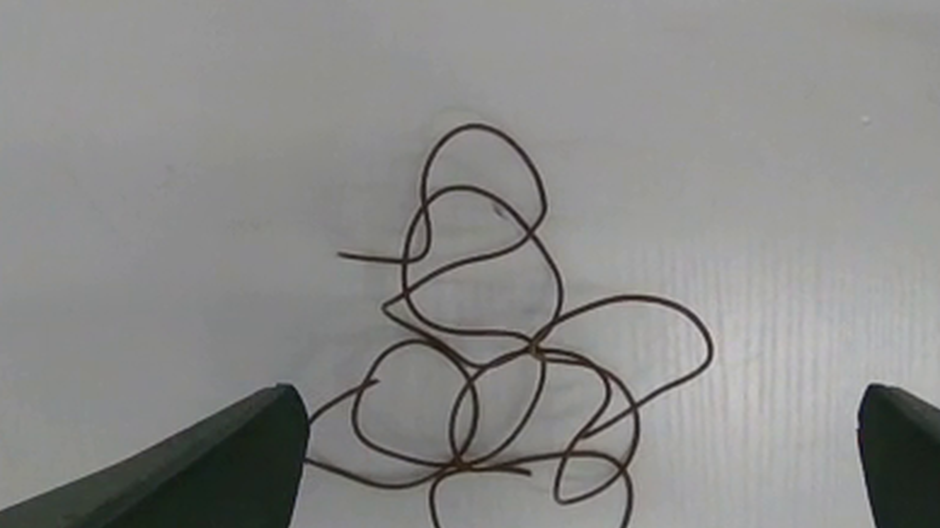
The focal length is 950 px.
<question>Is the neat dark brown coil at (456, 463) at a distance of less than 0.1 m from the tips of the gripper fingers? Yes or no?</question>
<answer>no</answer>
